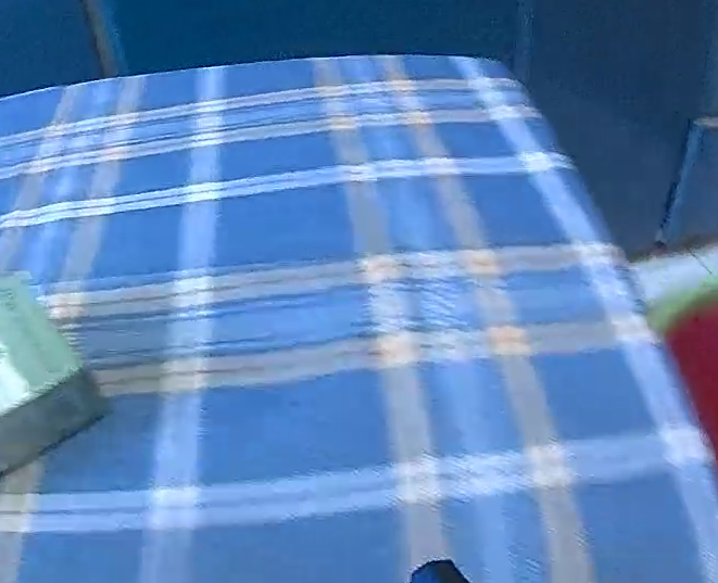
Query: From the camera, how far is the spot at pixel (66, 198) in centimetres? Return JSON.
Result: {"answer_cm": 29}
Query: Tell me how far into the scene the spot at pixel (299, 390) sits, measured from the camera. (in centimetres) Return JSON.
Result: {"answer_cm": 20}
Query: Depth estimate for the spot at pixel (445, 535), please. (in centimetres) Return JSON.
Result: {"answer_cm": 16}
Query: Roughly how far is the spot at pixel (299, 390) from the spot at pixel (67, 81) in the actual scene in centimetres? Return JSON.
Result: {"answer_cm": 50}
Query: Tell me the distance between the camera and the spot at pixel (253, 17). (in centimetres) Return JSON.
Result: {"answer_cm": 61}
